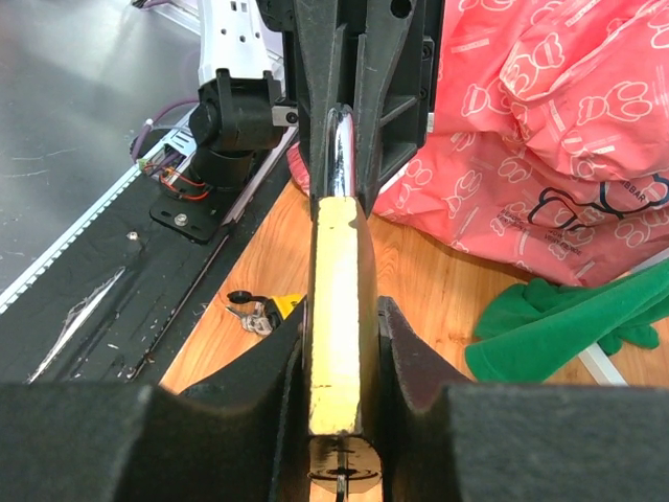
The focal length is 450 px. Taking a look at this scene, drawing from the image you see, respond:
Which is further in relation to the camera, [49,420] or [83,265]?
[83,265]

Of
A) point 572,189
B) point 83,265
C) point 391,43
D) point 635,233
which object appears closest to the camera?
point 391,43

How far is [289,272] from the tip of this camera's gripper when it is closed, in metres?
0.381

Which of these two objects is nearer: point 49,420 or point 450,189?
point 49,420

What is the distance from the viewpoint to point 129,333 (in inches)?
16.76

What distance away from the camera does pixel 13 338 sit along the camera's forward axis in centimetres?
38.8

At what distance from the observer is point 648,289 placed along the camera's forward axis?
0.911 feet

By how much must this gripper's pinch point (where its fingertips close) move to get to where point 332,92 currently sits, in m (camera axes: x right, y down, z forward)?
(-0.006, -0.074, 0.008)

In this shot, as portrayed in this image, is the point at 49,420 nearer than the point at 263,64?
Yes

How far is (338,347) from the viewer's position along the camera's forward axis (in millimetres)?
80

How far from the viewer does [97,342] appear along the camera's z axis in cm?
41.1

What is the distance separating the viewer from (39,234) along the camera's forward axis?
44.6 cm

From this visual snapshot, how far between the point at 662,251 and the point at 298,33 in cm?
60.4

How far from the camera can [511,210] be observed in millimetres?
584

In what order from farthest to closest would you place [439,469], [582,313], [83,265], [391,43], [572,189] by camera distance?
[572,189] → [83,265] → [582,313] → [391,43] → [439,469]

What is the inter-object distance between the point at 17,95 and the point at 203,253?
0.914ft

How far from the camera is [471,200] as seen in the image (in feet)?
1.837

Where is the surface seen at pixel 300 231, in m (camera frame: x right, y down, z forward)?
(-0.041, -0.024, 0.566)

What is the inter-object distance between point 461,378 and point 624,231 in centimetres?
59.9

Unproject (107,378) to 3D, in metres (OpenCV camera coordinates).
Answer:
(-0.192, 0.108, 0.397)

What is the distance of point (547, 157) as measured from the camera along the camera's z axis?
0.459 m

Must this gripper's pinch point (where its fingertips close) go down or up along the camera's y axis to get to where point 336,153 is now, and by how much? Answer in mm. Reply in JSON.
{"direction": "up", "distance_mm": 45}

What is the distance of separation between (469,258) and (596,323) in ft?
1.149

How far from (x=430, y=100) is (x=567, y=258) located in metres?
0.519

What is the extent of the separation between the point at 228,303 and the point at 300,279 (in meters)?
0.088

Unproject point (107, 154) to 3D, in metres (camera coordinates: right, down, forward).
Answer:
(-0.255, -0.110, 0.527)

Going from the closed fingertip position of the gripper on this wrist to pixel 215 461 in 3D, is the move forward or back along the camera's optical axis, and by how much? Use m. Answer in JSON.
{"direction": "back", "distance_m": 0.114}
